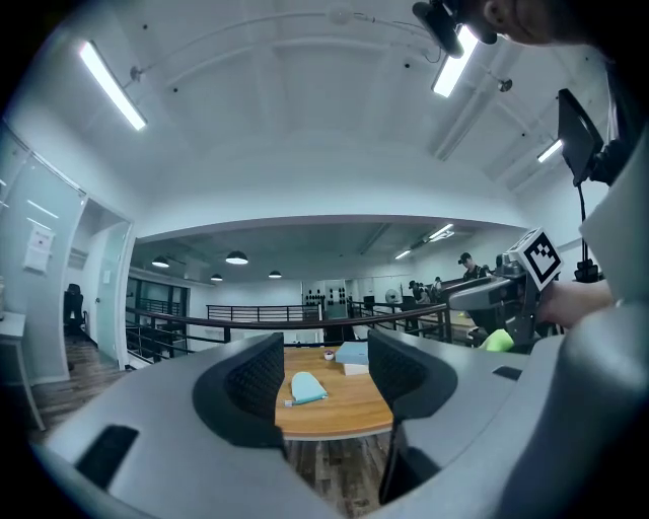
Less than 0.9 metres between the lens and the surface at 249,132? Answer in JSON.
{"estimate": false}
Less than 0.9 metres between the lens and the surface at 273,135? Answer in JSON.
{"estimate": false}
Less than 8 metres between the lens and the surface at 364,232? Answer in JSON.
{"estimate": true}
